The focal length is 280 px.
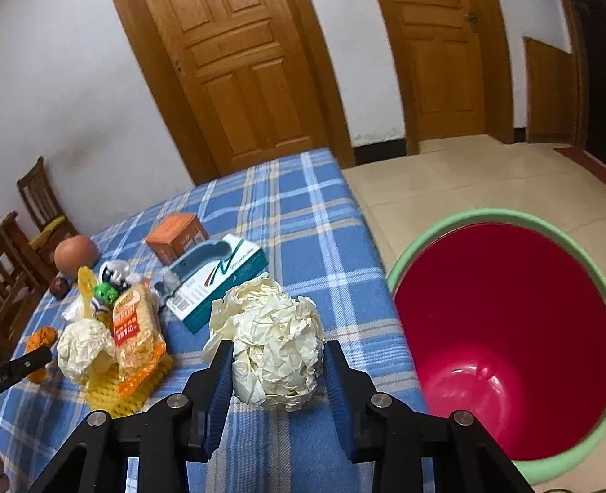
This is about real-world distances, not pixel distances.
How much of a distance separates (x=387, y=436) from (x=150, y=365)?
0.159 m

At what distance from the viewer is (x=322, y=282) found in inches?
8.06

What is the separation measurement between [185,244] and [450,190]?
135.8 centimetres

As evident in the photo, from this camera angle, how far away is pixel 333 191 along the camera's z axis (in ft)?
0.988

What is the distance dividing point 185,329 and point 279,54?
5.579 feet

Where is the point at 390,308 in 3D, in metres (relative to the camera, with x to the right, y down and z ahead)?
(0.058, 0.040, 0.173)

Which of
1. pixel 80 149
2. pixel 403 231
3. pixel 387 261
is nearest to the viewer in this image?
pixel 387 261

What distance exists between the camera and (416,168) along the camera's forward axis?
1.485m

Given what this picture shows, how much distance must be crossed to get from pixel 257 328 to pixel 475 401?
38.0 cm

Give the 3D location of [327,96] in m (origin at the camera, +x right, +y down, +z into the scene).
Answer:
(0.148, -0.839, 1.381)

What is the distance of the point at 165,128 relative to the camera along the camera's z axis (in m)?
1.357

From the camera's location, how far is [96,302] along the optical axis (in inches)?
7.47

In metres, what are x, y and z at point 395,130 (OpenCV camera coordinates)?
(0.574, -0.718, 1.538)

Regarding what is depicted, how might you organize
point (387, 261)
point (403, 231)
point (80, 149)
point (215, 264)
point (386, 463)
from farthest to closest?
point (80, 149) → point (403, 231) → point (387, 261) → point (215, 264) → point (386, 463)

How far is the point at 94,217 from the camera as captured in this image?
5.228 ft

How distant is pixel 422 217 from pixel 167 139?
1.419 meters

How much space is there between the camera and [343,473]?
0.101 metres

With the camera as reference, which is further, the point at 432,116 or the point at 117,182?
the point at 432,116

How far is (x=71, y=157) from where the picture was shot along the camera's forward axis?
129.2 cm

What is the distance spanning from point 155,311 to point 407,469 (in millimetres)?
207

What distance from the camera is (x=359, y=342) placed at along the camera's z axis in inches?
6.25

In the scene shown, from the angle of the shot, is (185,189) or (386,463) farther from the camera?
(185,189)

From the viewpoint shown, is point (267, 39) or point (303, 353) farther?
point (267, 39)
